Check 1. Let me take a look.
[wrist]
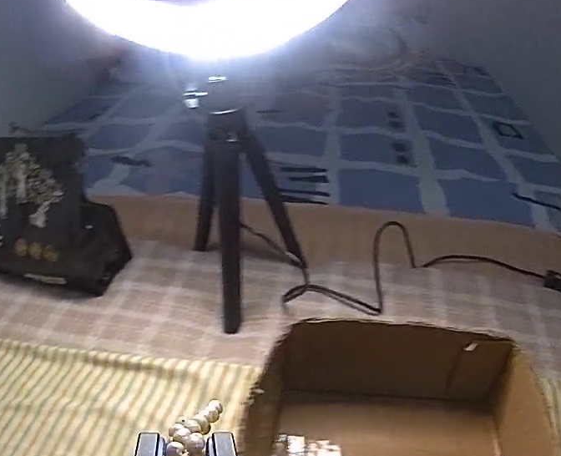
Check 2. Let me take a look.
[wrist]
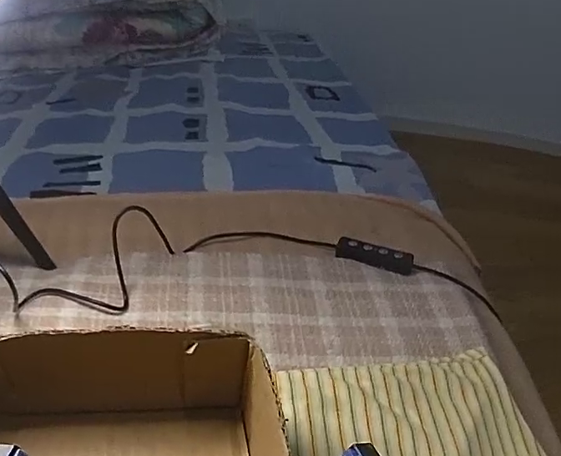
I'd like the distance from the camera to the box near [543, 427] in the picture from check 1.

10.2 inches.

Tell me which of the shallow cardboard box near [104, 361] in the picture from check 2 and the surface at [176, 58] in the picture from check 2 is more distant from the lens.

The surface at [176, 58] in the picture from check 2.

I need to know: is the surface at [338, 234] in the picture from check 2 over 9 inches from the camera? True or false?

True.

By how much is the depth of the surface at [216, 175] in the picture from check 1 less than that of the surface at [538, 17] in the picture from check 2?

42.9 inches.

